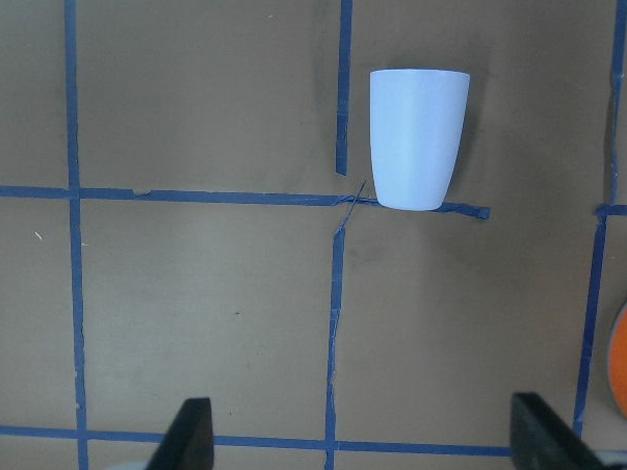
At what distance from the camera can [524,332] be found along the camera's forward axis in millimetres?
446

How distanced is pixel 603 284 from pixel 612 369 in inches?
3.02

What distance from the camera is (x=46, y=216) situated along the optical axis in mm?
449

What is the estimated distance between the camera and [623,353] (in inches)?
16.72

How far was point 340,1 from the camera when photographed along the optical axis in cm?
41.5

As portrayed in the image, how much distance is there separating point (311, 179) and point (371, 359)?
178 millimetres

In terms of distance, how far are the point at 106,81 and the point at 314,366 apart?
0.32 metres

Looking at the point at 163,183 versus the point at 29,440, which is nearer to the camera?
the point at 163,183

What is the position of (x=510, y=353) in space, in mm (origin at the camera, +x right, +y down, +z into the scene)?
(184, 110, 449)

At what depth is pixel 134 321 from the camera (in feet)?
1.50

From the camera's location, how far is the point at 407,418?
1.514 feet

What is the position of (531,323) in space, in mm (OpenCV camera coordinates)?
(203, 83, 444)

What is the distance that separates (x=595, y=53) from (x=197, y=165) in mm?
363

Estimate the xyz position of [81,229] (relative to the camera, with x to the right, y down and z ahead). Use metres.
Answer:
(-0.214, -0.005, 0.449)

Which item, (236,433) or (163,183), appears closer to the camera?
(163,183)

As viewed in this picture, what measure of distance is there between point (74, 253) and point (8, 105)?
14.4 centimetres

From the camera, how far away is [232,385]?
0.46 m

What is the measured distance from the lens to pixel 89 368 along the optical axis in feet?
1.53

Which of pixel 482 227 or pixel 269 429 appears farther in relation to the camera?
pixel 269 429

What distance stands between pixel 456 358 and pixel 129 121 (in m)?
0.37

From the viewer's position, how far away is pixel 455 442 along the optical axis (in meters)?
0.46
